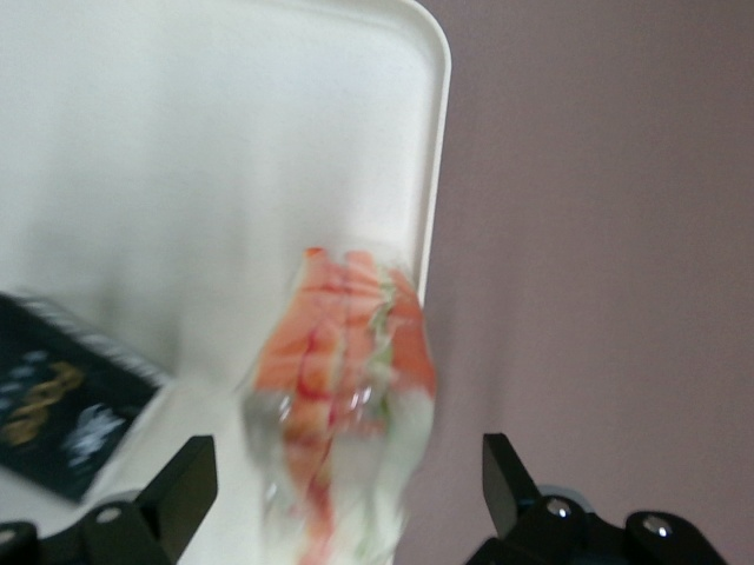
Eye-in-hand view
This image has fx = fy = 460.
To center the sandwich seen at (343, 366) on the tool axis, the gripper moves 0cm left and 2cm up.
From the fingertips, the distance to the tray seen at (237, 141) comes to 14cm.
The sandwich seen at (343, 366) lies at roughly 16cm from the camera.
